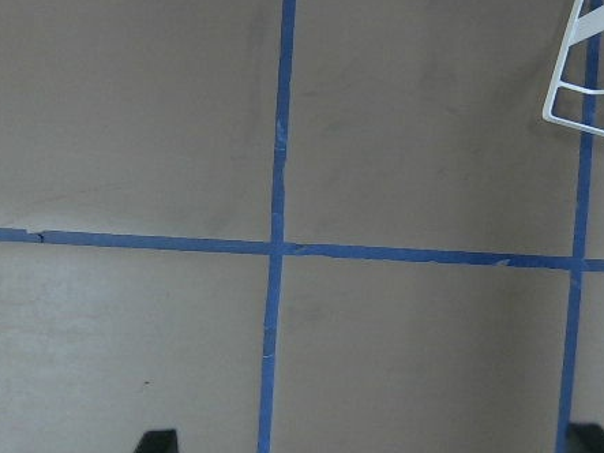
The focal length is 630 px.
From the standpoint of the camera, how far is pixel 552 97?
1.558ft

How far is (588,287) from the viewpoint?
498mm

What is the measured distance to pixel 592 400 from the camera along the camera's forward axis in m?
0.505

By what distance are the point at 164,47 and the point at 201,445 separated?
310 millimetres

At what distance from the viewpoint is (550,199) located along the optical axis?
49.3cm

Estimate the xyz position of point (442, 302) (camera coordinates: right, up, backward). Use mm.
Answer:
(111, -60, -498)

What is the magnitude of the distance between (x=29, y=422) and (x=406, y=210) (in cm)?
33.7

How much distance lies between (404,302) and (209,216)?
0.546 ft

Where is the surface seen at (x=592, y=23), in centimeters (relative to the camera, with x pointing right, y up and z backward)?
(20.6, 14.4, -44.1)

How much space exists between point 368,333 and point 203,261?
0.141 m

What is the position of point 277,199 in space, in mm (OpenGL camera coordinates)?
(-19, 21, -491)

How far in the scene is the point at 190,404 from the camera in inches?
19.77

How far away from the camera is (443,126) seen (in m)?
0.488

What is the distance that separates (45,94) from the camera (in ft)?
1.589

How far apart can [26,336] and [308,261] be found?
22.5 centimetres

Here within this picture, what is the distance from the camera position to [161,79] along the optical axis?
484 mm

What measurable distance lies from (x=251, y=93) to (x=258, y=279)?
14.3 cm

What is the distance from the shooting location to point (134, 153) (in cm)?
48.8
